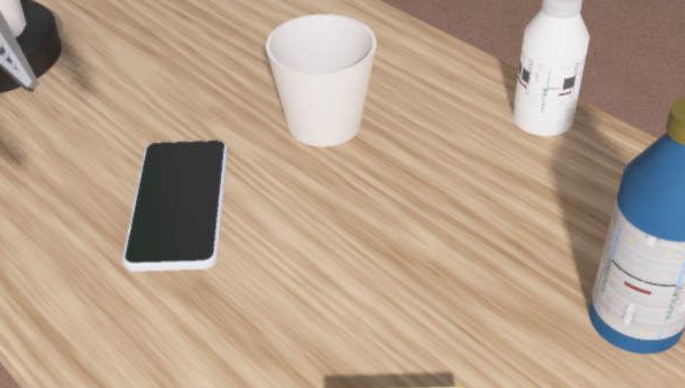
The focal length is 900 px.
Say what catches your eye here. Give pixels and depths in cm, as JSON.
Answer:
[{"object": "phone", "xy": [177, 206], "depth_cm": 70.1}, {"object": "cup", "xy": [322, 96], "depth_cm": 71.9}, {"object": "bottle", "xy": [552, 63], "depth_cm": 72.4}]

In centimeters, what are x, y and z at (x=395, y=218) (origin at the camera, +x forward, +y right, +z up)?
(69.9, 4.1, -1.9)

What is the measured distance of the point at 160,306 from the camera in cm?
63.6

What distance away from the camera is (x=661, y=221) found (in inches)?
20.64

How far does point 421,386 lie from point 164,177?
0.279 meters

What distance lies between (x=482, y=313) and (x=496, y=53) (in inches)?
76.14

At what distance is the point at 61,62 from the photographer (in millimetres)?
870

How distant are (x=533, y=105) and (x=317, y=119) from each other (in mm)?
180

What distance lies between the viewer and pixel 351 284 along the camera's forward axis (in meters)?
0.649

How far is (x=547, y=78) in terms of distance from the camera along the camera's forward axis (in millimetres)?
734

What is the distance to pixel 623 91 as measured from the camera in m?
2.336

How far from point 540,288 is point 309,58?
0.940 feet

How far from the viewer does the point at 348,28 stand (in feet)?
2.507

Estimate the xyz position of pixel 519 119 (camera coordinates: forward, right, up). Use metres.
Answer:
(0.776, 0.151, 0.064)

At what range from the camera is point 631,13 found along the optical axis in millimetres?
2615
